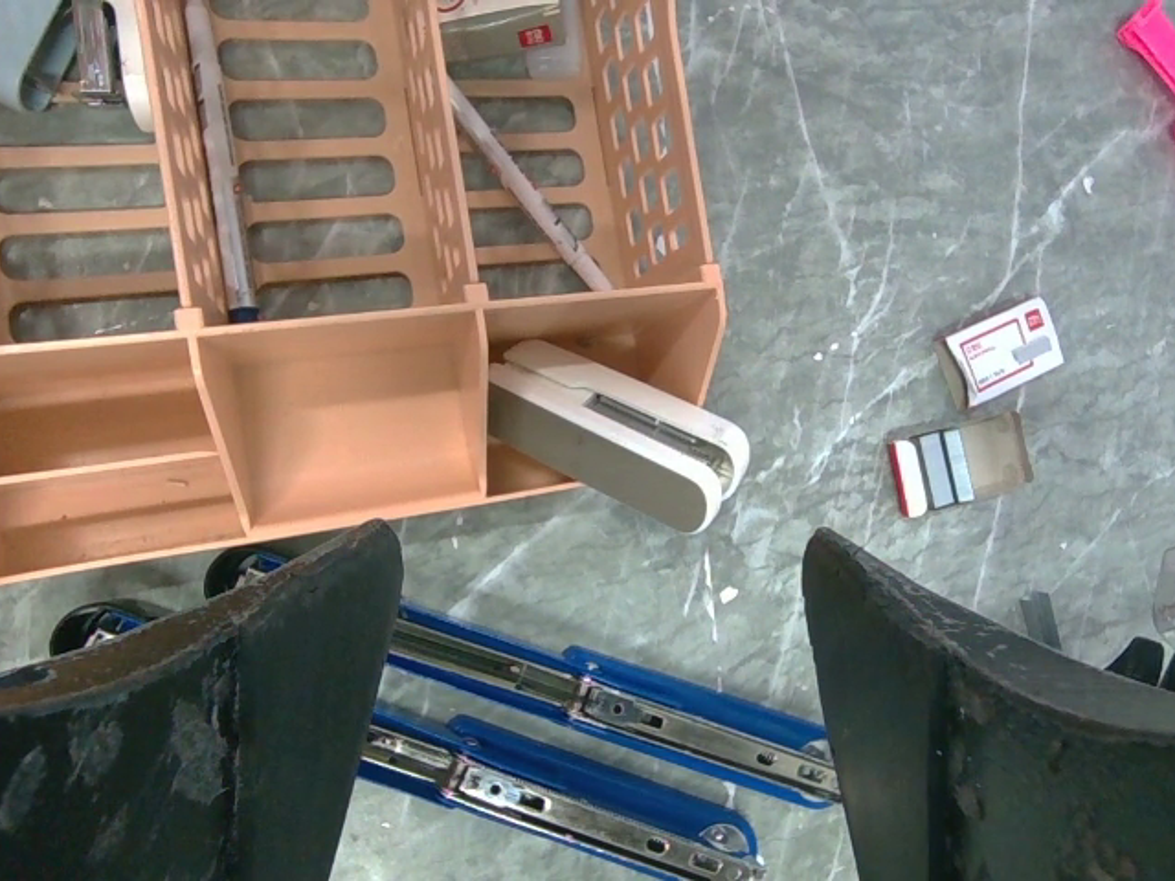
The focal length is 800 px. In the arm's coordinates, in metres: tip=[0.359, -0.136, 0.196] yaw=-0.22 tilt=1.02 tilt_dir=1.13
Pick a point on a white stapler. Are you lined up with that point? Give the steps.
White stapler: at (647, 448)
Where the gripper would land if it went straight down: (465, 526)
Offset right in the image ≈ 0.051 m
Offset up in the image ≈ 0.028 m
Image right, in the arm's axes = (cos(yaw), sin(yaw)) = (cos(-0.22), sin(-0.22)) = (0.976, -0.218)
Image up, in the arm's axes = (-sin(yaw), cos(yaw)) = (0.218, 0.976)
Move = offset right × image right + offset up × image up = 0.051 × (0.976, -0.218) + 0.028 × (0.218, 0.976) = (0.056, 0.016) m
New position = tip + move = (0.359, -0.136) + (0.056, 0.016) = (0.415, -0.120) m
Length of the move = √(0.056² + 0.016²) = 0.058 m
Lined up (within 0.02 m)? 0.058 ≥ 0.02, so no
